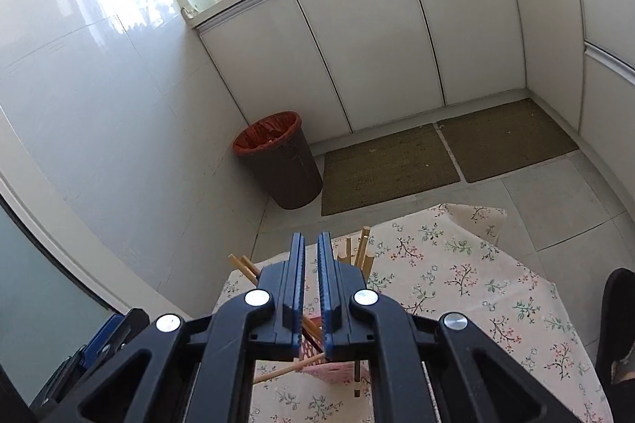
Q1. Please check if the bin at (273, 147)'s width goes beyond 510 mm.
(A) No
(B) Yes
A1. (A) No

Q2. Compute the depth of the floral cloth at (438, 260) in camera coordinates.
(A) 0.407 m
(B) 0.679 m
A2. (A) 0.407 m

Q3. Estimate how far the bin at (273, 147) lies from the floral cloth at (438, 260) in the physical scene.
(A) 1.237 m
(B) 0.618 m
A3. (B) 0.618 m

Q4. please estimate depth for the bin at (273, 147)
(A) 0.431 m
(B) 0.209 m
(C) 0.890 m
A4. (C) 0.890 m

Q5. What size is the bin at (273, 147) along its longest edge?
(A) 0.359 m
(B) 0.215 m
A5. (A) 0.359 m

